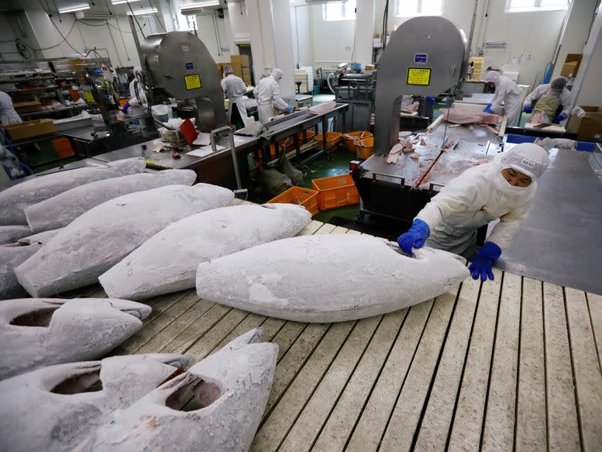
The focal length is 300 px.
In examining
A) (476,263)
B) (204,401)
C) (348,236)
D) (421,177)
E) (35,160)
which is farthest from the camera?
(35,160)

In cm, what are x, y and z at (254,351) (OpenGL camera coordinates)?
(-18, -49, -118)

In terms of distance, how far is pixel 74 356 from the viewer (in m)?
1.28

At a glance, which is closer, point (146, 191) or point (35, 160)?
point (146, 191)

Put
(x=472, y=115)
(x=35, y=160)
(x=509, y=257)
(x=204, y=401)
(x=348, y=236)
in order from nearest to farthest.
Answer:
(x=204, y=401) < (x=348, y=236) < (x=509, y=257) < (x=472, y=115) < (x=35, y=160)

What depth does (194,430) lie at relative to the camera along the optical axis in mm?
912

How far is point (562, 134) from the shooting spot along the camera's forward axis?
4.98m

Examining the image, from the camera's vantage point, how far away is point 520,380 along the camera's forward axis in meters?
1.20

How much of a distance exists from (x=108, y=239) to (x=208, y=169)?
2.14 m

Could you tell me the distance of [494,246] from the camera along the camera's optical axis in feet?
6.95

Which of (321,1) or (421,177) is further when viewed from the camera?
(321,1)

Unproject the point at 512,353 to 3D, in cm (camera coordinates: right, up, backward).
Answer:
(92, -55, -130)

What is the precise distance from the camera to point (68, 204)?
212 centimetres

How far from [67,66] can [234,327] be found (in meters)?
10.8

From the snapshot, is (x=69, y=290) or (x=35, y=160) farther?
(x=35, y=160)

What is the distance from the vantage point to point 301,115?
5.57 m

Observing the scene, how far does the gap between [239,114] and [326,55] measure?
7.66m

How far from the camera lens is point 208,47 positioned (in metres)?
13.0

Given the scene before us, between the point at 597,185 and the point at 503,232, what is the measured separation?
197cm

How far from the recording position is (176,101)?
4.33 meters

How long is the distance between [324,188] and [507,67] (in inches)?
385

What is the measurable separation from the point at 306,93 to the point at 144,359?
1203 cm

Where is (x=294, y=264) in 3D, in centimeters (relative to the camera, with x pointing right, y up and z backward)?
(-3, -19, -145)
